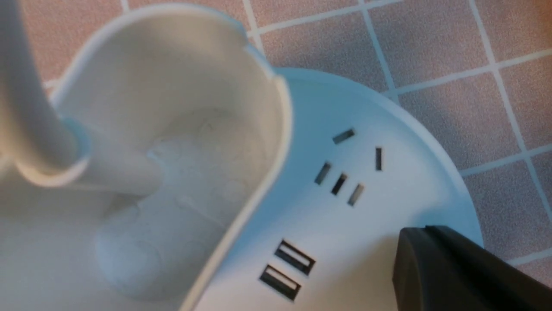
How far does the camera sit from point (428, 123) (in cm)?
13.5

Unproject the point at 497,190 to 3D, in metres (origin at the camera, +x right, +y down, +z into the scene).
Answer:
(0.075, 0.010, 0.134)

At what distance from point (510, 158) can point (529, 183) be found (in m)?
0.011

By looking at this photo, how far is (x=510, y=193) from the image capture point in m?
0.134

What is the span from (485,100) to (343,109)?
6.8 centimetres

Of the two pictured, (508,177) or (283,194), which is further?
(508,177)

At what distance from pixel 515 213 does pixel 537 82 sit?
4.7 cm

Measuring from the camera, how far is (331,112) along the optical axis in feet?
0.324

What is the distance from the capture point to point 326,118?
0.098 metres

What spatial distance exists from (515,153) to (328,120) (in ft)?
0.259

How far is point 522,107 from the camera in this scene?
137mm

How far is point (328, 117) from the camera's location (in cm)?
9.8

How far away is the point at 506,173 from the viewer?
0.134 m

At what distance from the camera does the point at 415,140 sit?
0.099 meters

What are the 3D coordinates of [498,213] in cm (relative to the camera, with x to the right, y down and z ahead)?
(7.5, 1.8, 13.3)

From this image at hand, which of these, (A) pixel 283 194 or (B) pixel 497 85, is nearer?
(A) pixel 283 194

